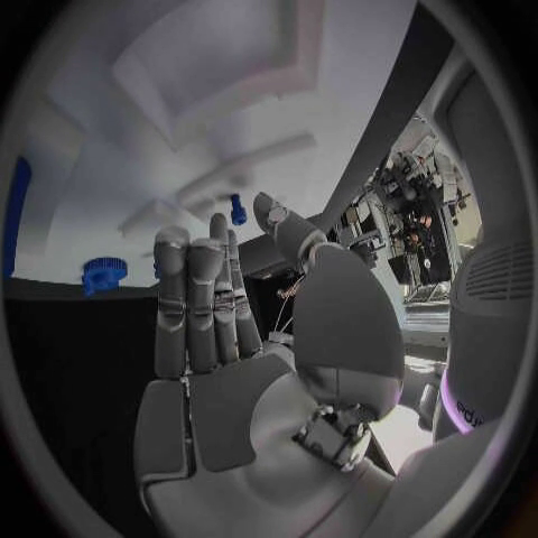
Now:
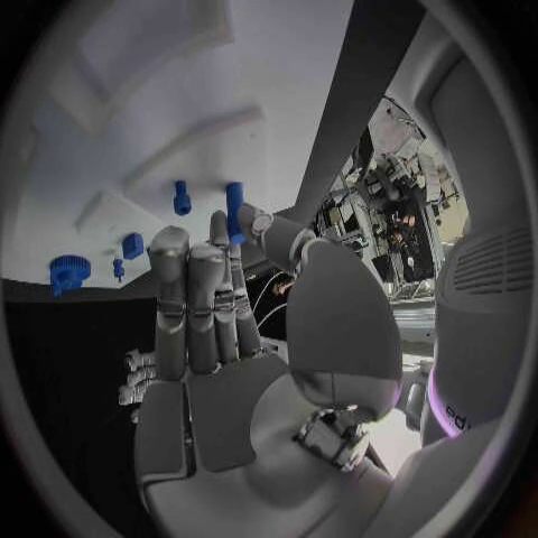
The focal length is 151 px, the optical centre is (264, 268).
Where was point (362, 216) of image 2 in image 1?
[379, 216]
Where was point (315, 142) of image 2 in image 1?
[349, 161]
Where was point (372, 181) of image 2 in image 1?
[389, 179]
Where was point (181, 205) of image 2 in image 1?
[238, 217]
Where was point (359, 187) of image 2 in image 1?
[375, 186]
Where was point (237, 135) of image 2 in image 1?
[290, 157]
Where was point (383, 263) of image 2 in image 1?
[400, 265]
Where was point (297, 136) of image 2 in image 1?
[336, 157]
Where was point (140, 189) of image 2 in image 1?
[193, 200]
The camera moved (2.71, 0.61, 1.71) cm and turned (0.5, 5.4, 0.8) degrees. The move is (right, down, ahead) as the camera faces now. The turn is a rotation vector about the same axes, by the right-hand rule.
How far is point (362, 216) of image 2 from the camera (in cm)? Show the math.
In image 1: (379, 216)
Lens distortion: too large to triangulate
Depth by eye: about 247.6 cm
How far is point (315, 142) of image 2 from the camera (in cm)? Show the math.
In image 1: (349, 161)
Lens distortion: too large to triangulate
Depth by eye: about 12.1 cm
